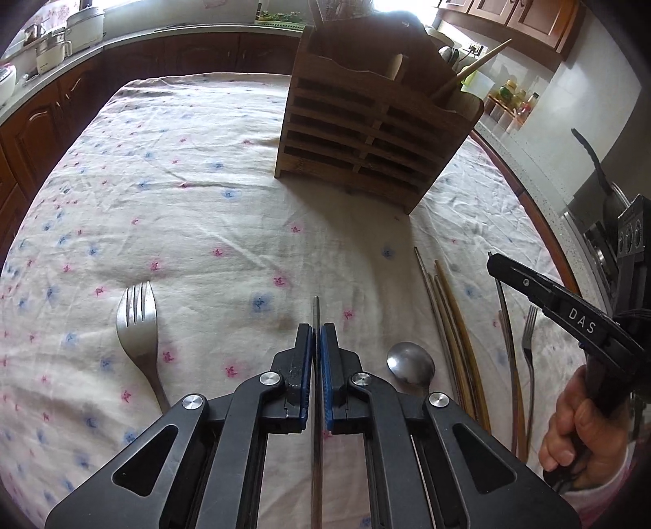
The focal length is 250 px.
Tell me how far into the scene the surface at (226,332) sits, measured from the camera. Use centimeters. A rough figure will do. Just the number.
14

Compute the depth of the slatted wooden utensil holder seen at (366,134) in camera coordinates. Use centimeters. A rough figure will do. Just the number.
17

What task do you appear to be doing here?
Sorting utensils into a holder

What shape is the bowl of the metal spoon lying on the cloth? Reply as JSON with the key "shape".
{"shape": "oval"}

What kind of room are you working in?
A kitchen

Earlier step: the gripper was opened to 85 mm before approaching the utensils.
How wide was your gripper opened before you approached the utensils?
85 mm

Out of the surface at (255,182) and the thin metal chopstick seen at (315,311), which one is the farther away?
surface at (255,182)

